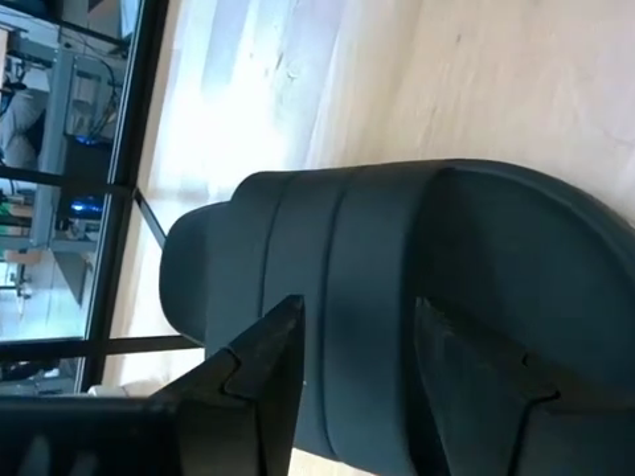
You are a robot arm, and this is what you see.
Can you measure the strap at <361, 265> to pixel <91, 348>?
~0.175 metres.
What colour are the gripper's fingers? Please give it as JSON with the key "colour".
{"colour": "black"}
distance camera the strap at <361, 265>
~0.109 metres.
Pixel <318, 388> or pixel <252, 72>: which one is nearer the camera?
Pixel <318, 388>.
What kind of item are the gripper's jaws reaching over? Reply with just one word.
Sandal
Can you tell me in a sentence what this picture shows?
A black slide sandal lies on a pale wooden surface in front of a robot gripper's dark jaws, with a cluttered workspace visible beyond a black frame.
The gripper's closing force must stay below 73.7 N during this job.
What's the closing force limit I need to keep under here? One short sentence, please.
The closing force must stay below 73.7 N.
